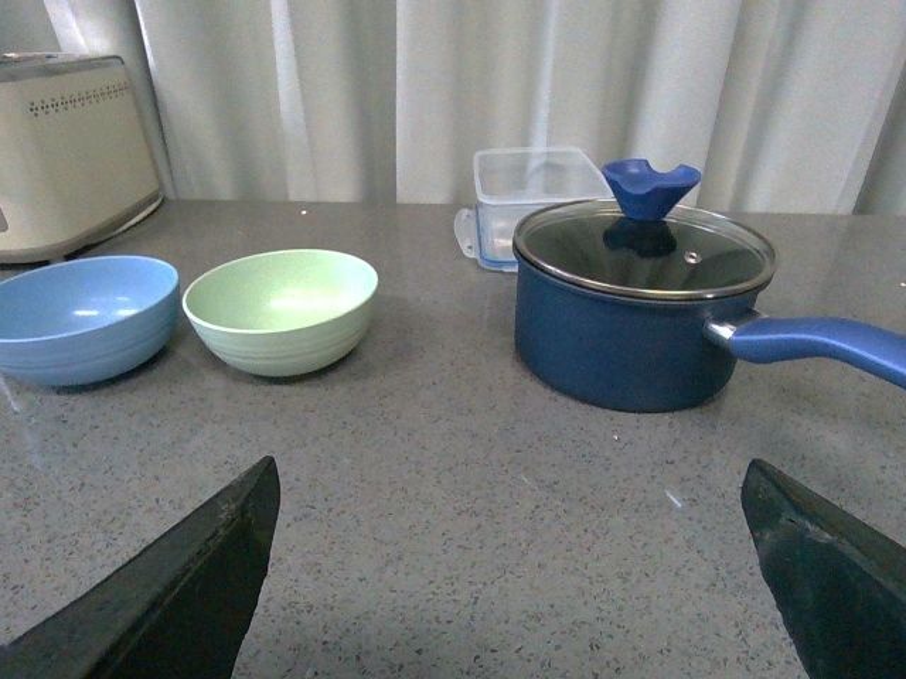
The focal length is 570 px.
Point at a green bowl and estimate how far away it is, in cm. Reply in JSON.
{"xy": [285, 311], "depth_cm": 45.4}
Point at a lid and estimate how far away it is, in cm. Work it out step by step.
Pixel: (725, 251)
Edge pixels: (514, 240), (773, 261)
Apparent size = sqrt((773 - 514)^2 + (261 - 240)^2) = 260 px
Real size ≈ 16.3 cm
Depth = focal length * real size / apparent size = 570 * 16.3 / 260 = 35.7 cm
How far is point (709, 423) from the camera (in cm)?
35.6
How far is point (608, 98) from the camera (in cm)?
68.4
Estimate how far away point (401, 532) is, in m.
0.282
